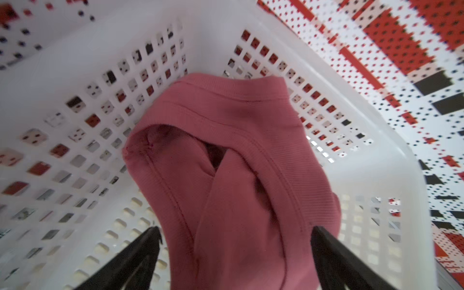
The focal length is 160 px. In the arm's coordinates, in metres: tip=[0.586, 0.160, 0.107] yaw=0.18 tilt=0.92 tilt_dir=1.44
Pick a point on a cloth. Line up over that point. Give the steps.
Cloth: pixel (224, 168)
Spot straight below the gripper: (228, 236)
Offset right in the picture ≈ -0.002 m
Offset up in the picture ≈ 0.041 m
Picture right, in the arm's axes = (cos(yaw), sin(yaw)) = (cos(0.18), sin(0.18)) = (0.984, 0.179)
Picture up, in the arm's axes = (-sin(yaw), cos(yaw)) = (-0.179, 0.984)
Move = offset right × picture right + offset up × picture up = -0.002 × (0.984, 0.179) + 0.041 × (-0.179, 0.984) = (-0.009, 0.040) m
Goal = tip + move = (0.586, 0.160) + (-0.009, 0.040) = (0.577, 0.200) m
Distance to move = √((-0.009)² + 0.040²) = 0.041 m
Lined up before the move (within 0.02 m)? 0.041 ≥ 0.02, so no
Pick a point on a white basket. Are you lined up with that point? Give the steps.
White basket: pixel (373, 171)
Spot straight below the gripper: (228, 236)
Offset right in the picture ≈ 0.160 m
Offset up in the picture ≈ 0.050 m
Picture right, in the arm's axes = (cos(yaw), sin(yaw)) = (cos(0.18), sin(0.18)) = (0.984, 0.179)
Picture up, in the arm's axes = (-sin(yaw), cos(yaw)) = (-0.179, 0.984)
Move = offset right × picture right + offset up × picture up = 0.160 × (0.984, 0.179) + 0.050 × (-0.179, 0.984) = (0.148, 0.078) m
Goal = tip + move = (0.586, 0.160) + (0.148, 0.078) = (0.734, 0.238) m
Distance to move = √(0.148² + 0.078²) = 0.167 m
Lined up (within 0.02 m)? 0.167 ≥ 0.02, so no
